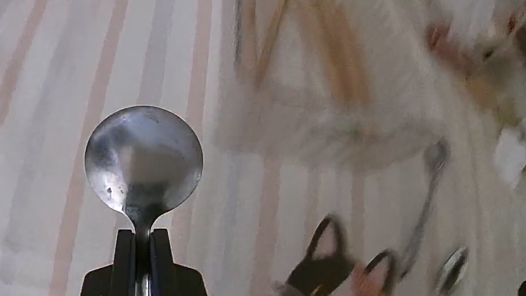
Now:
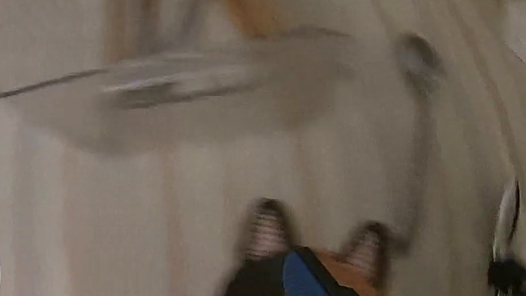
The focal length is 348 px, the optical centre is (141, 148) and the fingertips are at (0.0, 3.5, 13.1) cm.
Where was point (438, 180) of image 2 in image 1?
[430, 235]
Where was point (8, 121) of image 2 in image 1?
[128, 86]
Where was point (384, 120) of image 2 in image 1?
[409, 185]
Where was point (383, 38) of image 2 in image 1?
[419, 127]
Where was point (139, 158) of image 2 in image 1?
[250, 160]
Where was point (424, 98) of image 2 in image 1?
[434, 179]
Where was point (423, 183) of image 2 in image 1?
[422, 235]
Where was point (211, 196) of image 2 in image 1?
[295, 203]
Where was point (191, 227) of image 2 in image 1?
[280, 223]
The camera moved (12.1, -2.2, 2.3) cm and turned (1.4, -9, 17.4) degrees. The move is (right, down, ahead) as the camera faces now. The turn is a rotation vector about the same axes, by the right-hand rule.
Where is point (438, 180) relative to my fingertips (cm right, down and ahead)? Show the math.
In image 1: (430, 235)
Lens distortion: too large to triangulate
Depth by eye ≈ 15.4 cm
Right of the camera ≈ 18.2 cm
Down from the camera ≈ 1.9 cm
From the fingertips = (right, down, depth) − fingertips = (18.2, 1.9, 15.4) − (0.0, 3.5, 13.1) = (18.2, -1.6, 2.3) cm
Would the fingertips close on that exact spot? no
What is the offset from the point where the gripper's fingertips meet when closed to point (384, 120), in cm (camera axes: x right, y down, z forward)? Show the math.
In image 1: (409, 185)
Lens distortion: too large to triangulate
Depth by eye ≈ 17.6 cm
Right of the camera ≈ 15.0 cm
Down from the camera ≈ -1.7 cm
From the fingertips = (right, down, depth) − fingertips = (15.0, -1.7, 17.6) − (0.0, 3.5, 13.1) = (15.0, -5.2, 4.5) cm
Would the fingertips close on that exact spot? no
